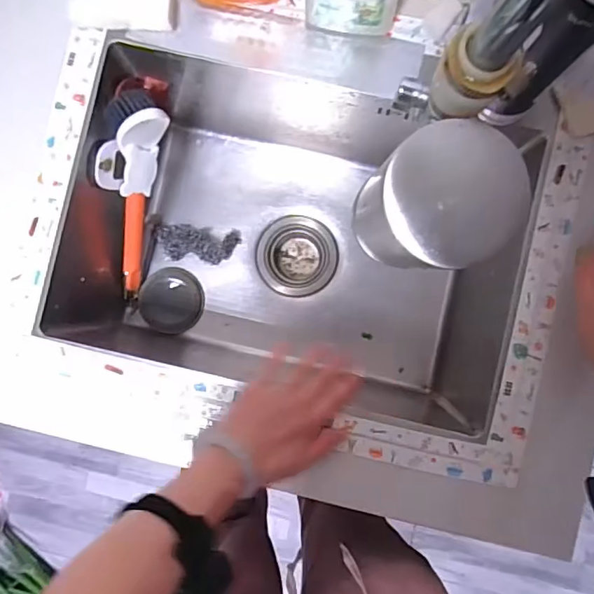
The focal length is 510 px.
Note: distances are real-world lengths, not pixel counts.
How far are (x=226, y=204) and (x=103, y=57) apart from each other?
0.240m

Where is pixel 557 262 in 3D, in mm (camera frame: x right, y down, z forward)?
(252, -34, 497)

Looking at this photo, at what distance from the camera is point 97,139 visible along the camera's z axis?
1.776 ft

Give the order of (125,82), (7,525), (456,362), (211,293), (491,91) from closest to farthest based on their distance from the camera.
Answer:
(491,91) < (125,82) < (456,362) < (211,293) < (7,525)

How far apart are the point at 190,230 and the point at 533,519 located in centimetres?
52.1

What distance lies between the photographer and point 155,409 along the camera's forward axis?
20.10 inches

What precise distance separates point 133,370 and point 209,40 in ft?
1.205

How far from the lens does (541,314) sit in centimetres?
50.0

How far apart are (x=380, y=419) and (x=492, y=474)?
0.388 ft

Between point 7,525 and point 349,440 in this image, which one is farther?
point 7,525

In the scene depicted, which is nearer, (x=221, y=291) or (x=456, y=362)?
(x=456, y=362)

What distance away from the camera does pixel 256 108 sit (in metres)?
0.730

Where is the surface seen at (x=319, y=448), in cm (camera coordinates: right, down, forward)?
(2.1, 14.6, 49.5)

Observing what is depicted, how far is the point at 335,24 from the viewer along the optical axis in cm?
50.3

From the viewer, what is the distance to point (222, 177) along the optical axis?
2.319ft

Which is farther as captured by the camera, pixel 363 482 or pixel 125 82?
pixel 125 82

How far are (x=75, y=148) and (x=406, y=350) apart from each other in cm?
46.1

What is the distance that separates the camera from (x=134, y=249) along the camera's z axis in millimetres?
632

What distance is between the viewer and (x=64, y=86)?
52.1cm

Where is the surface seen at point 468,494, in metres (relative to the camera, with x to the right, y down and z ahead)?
(0.170, 0.196, 0.510)

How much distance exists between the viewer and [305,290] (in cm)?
71.0

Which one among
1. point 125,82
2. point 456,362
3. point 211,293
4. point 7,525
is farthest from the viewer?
point 7,525

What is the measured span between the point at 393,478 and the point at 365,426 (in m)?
0.059
